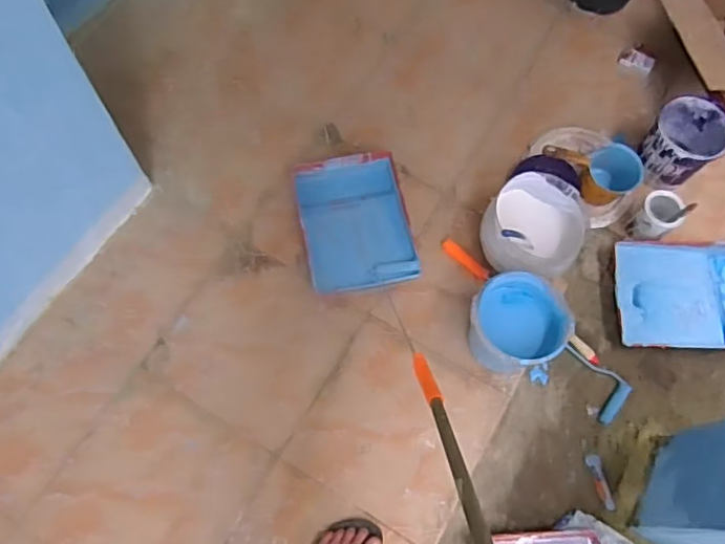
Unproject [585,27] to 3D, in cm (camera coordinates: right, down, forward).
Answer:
(71.3, -78.0, 189.4)

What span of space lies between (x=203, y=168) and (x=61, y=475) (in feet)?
2.780

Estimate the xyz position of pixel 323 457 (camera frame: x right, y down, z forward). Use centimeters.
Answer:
(-9.1, 43.4, 139.1)

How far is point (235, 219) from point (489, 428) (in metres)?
0.857

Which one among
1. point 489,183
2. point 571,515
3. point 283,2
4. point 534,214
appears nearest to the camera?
point 571,515

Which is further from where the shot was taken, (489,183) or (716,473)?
(489,183)

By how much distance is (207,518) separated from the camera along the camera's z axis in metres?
1.344

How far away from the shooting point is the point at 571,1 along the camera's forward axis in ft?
6.469

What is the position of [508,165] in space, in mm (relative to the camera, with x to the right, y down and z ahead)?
(438, -321, 1786)

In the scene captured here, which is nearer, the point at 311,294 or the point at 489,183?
the point at 311,294

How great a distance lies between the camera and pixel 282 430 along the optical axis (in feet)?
4.655

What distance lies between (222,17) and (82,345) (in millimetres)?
1154

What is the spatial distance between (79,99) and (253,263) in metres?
0.572

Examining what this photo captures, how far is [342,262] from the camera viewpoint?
1538mm

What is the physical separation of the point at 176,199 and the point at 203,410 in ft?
1.899

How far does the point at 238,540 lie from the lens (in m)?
1.326

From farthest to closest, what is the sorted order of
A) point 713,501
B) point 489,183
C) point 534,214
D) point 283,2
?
point 283,2, point 489,183, point 534,214, point 713,501

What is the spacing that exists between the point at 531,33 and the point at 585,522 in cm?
144.8

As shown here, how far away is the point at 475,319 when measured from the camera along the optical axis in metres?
1.346

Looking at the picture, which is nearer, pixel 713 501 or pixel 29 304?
pixel 713 501

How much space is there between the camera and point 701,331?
1.540 metres

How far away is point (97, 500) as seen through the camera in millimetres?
1291

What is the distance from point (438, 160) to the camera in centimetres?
175.6
